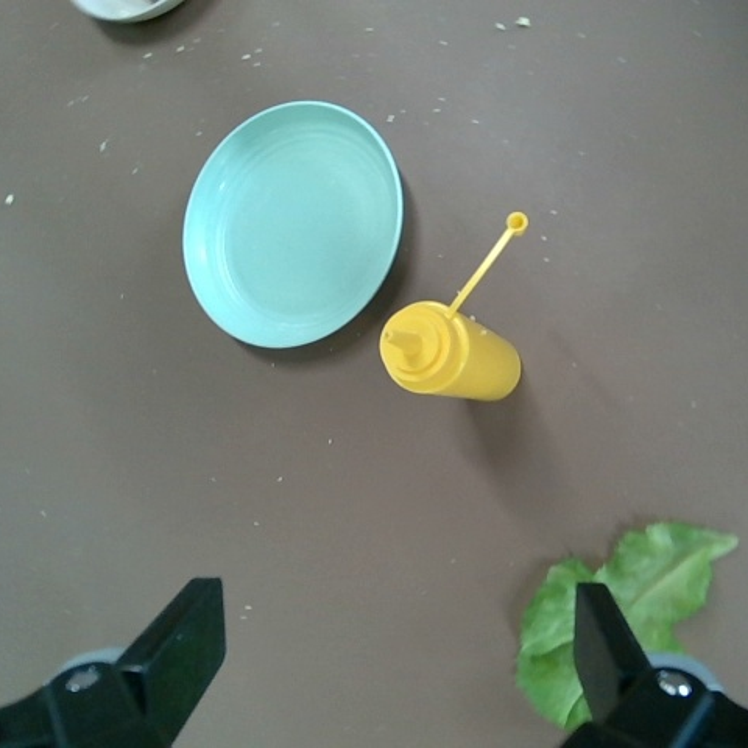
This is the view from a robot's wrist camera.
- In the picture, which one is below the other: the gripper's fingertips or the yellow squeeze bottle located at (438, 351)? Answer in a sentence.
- In the picture, the gripper's fingertips are below the yellow squeeze bottle located at (438, 351).
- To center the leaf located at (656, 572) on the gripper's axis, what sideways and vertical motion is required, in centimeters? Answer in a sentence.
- To center the leaf located at (656, 572) on the tool axis, the gripper moves 14.9 centimeters to the right and 9.2 centimeters down.
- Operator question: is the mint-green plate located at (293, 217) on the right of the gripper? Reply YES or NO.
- NO
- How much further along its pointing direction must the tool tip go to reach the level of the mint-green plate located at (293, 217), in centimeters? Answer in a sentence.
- To be level with the mint-green plate located at (293, 217), the gripper must still advance 35.3 centimeters.
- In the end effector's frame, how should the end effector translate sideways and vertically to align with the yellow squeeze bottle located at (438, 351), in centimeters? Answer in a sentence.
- Aligning the claw with the yellow squeeze bottle located at (438, 351) in the gripper frame takes 0.9 centimeters to the right and 5.7 centimeters up.
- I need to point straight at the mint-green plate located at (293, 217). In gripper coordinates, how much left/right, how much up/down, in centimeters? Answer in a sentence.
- To center the mint-green plate located at (293, 217) on the tool axis, the gripper moves 11.1 centimeters to the left and 15.1 centimeters up.
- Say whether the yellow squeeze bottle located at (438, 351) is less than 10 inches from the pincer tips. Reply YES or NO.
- YES
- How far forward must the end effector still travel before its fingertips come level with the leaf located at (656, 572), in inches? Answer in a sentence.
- Only counting the approach direction, the leaf located at (656, 572) is forward of the fingertip plane by 8.4 inches.
